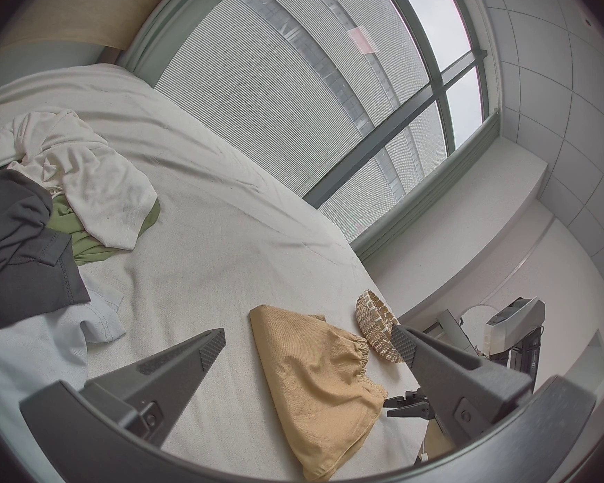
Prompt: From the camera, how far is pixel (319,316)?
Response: Estimated at 38.3 cm.

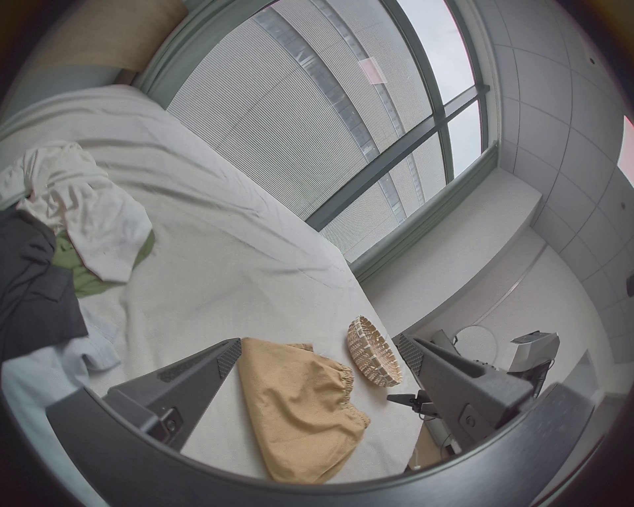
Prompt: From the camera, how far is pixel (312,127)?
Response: Estimated at 97.6 cm.

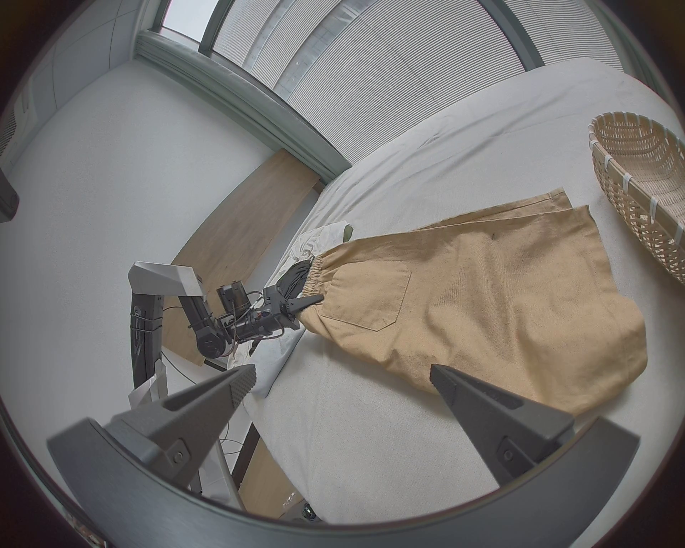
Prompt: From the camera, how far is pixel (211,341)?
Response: Estimated at 30.4 cm.

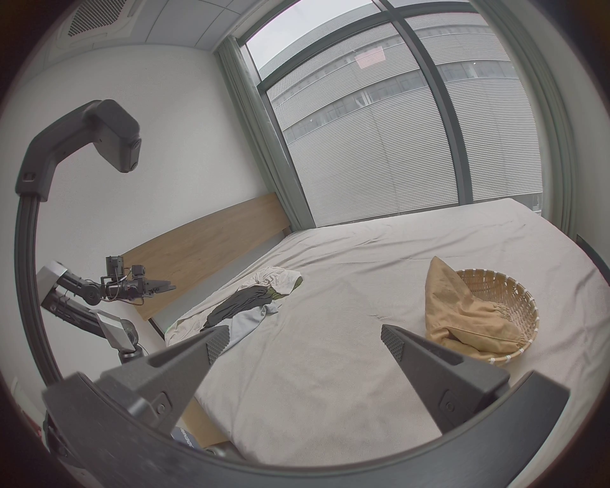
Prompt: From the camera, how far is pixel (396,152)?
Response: Estimated at 106.3 cm.

